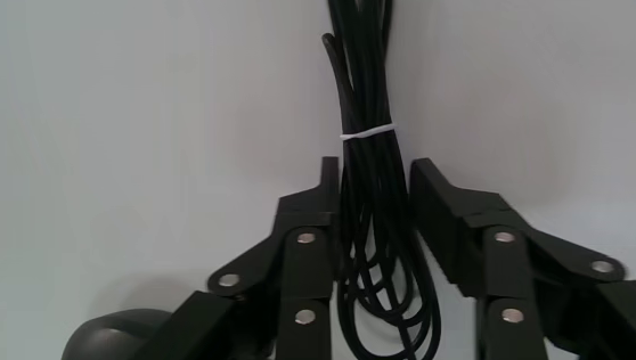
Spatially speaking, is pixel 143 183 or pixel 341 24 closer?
pixel 341 24

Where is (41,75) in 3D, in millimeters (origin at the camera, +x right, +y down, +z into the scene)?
(-114, -43, 209)

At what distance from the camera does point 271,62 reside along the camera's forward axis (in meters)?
0.179

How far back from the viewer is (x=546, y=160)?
0.159m

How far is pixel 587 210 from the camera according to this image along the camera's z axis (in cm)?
15.8

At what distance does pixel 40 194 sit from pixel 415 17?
0.571 feet

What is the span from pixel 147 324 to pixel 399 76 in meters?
0.136

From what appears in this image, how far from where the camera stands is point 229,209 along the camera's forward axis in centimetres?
19.5

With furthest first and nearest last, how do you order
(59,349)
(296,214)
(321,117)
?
(59,349) > (321,117) > (296,214)

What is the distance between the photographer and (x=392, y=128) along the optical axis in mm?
158

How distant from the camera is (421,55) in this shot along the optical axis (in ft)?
0.538

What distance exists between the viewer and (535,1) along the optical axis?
0.151 metres

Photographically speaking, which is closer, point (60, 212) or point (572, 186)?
point (572, 186)

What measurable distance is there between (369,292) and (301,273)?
0.249ft

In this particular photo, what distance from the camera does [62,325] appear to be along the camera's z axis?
23.1cm

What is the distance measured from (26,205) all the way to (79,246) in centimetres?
3.1

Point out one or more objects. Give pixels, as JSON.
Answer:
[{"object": "white tie", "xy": [366, 132]}]

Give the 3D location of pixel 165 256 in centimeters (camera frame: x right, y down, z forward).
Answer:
(-6.2, 3.1, 20.8)
